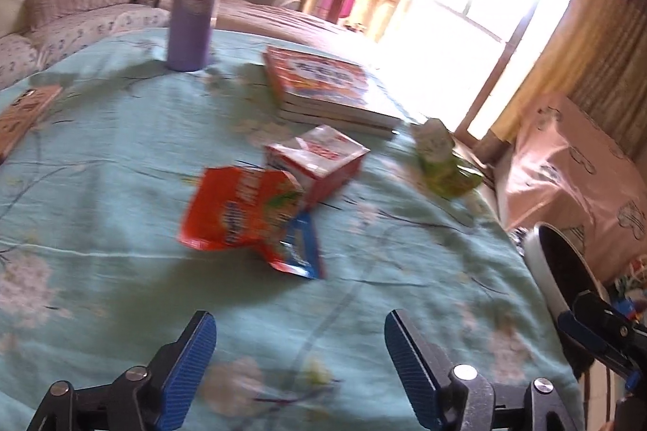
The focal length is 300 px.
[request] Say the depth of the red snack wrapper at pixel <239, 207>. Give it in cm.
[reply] 16.9 centimeters.
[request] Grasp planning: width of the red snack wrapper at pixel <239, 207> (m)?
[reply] 0.064 meters.
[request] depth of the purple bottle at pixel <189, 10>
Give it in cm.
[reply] 26.1 centimeters.
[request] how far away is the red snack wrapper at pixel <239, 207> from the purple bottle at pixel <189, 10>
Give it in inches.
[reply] 11.7 inches.
